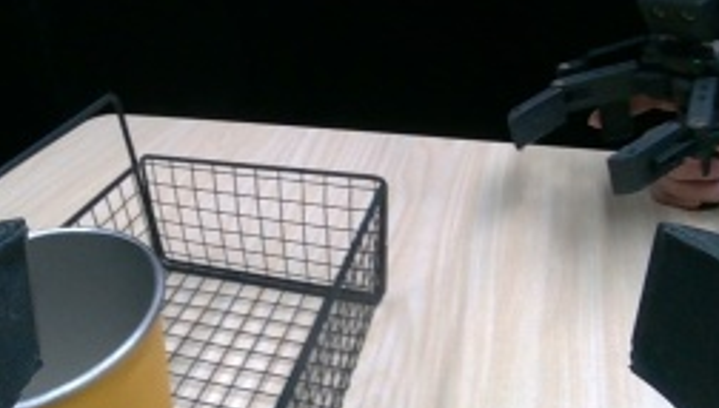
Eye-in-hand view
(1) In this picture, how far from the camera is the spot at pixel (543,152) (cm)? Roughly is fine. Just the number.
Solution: 51
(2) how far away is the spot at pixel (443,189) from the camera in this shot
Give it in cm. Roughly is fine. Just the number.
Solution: 46
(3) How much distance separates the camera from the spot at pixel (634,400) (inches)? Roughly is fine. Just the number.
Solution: 12
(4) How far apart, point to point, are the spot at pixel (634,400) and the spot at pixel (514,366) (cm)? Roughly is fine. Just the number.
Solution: 5
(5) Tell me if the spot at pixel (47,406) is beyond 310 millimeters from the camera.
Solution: no
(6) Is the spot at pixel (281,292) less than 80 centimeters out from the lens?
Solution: yes
